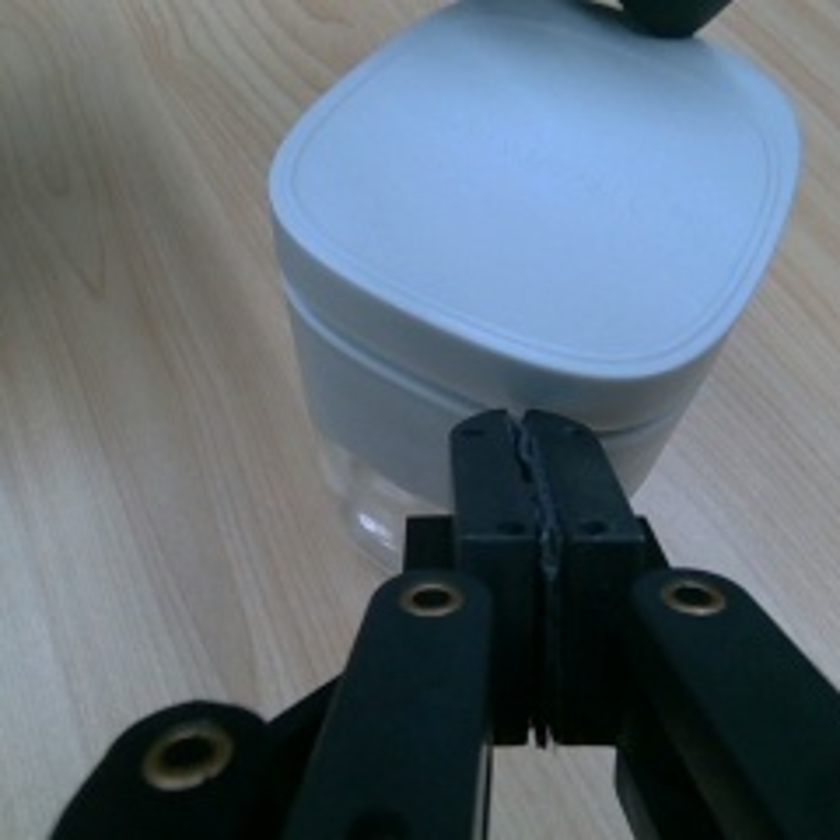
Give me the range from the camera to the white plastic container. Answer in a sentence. In camera coordinates, the white plastic container has a depth of 4.6 inches.
